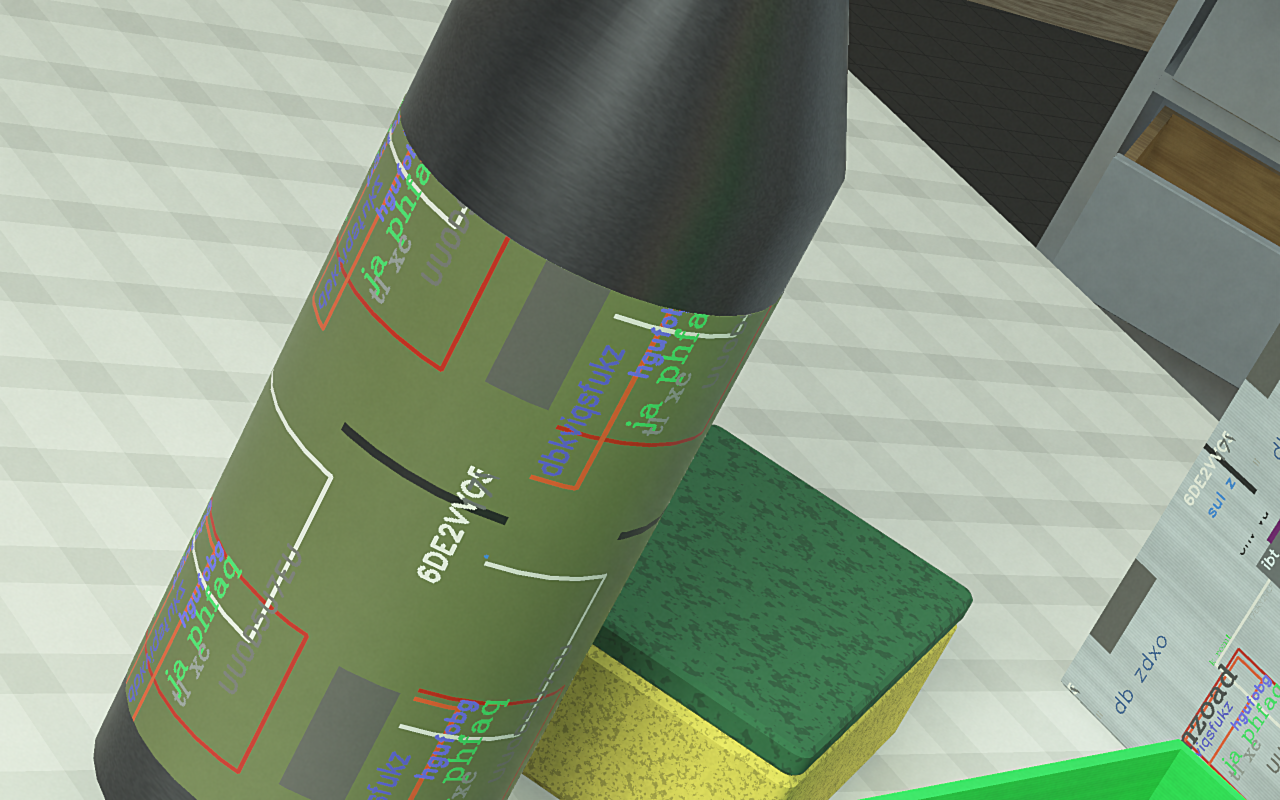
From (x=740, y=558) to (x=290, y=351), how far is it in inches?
5.95

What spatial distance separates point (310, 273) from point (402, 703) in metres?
0.254

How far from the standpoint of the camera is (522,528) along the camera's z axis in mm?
589

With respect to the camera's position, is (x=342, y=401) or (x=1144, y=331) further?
(x=1144, y=331)

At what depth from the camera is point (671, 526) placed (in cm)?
72.8

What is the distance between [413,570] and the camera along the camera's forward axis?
591 millimetres

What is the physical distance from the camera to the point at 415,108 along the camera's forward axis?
58.3cm

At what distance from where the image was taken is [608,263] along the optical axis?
0.567m

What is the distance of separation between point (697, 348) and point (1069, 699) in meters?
0.276

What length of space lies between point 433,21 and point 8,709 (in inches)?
15.90

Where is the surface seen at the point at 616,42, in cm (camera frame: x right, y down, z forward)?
(-0.4, -5.4, 56.0)

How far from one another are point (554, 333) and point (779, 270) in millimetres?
38

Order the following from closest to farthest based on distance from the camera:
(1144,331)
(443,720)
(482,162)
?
(482,162), (443,720), (1144,331)

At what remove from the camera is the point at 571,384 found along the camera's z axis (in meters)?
0.576

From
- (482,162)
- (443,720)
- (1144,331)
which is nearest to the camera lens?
(482,162)

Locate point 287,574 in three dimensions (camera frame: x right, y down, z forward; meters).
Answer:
(-0.057, 0.028, 0.599)

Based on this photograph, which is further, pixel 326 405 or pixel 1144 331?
pixel 1144 331

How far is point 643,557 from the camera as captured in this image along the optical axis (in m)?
0.711

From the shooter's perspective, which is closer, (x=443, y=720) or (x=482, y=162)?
(x=482, y=162)

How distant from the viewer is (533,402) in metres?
0.577

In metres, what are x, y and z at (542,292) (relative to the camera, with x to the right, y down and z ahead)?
(-0.015, -0.016, 0.570)

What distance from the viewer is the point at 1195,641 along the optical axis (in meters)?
0.811

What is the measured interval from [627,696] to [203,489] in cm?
10.5
